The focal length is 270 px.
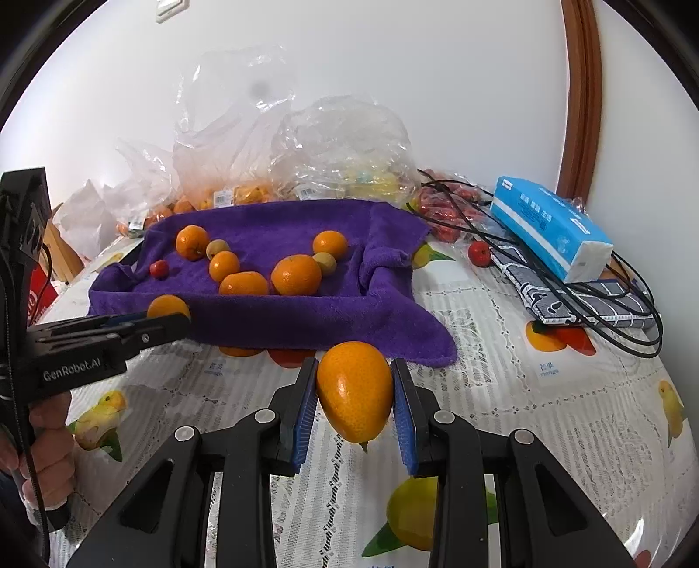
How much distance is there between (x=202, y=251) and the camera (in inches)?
11.10

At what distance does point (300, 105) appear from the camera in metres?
0.38

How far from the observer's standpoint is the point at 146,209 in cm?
36.0

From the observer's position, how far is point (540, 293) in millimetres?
195

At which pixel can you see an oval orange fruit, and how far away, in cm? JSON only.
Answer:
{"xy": [355, 391], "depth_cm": 9.5}

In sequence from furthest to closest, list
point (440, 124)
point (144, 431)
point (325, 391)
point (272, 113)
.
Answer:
point (440, 124)
point (272, 113)
point (144, 431)
point (325, 391)

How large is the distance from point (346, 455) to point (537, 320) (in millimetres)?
184

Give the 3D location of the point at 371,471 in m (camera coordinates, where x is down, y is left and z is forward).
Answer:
(0.091, -0.008, 0.120)

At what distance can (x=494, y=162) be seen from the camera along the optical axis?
414 mm

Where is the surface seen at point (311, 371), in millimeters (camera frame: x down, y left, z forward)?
(30, 17, 104)

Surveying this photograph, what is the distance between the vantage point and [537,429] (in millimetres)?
123

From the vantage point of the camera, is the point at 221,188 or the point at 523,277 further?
the point at 221,188

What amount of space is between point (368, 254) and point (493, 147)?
390mm

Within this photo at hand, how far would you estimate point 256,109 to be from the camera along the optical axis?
273 millimetres

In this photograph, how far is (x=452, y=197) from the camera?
1.069ft

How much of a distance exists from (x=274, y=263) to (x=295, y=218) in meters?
0.10

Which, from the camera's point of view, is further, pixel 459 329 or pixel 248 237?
pixel 248 237

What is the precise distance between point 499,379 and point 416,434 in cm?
11.7
